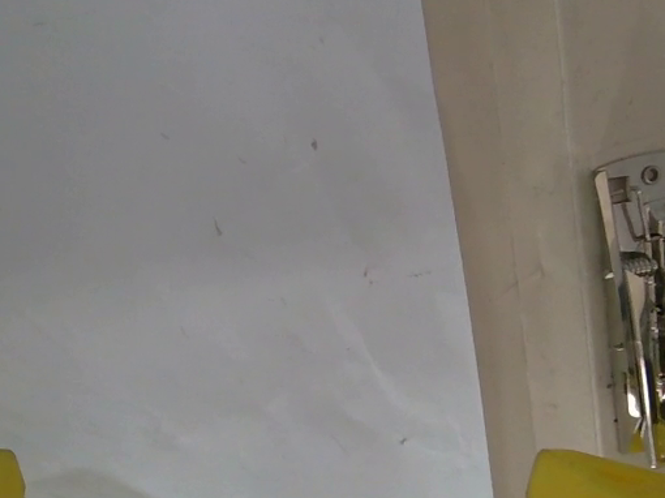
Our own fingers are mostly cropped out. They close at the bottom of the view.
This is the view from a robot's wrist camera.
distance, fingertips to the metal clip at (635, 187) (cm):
15
